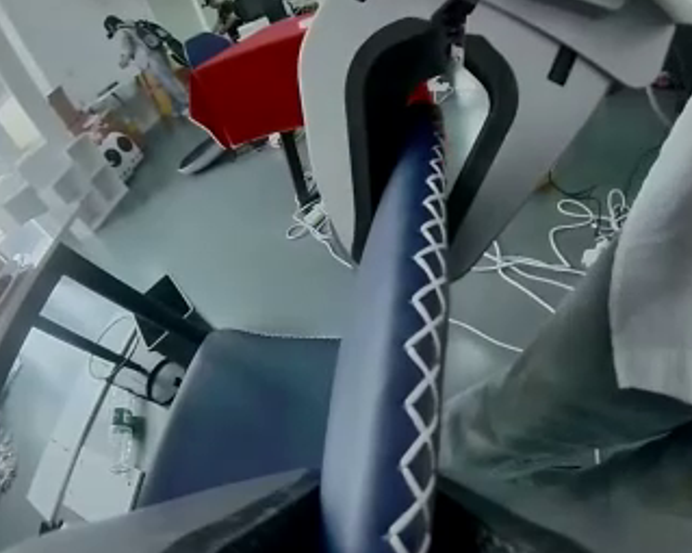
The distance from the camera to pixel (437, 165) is 123 mm.
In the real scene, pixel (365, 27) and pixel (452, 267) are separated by 104 mm, point to point.
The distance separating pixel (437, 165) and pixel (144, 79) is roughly 5284 mm.
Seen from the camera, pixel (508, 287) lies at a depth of 1025 mm.
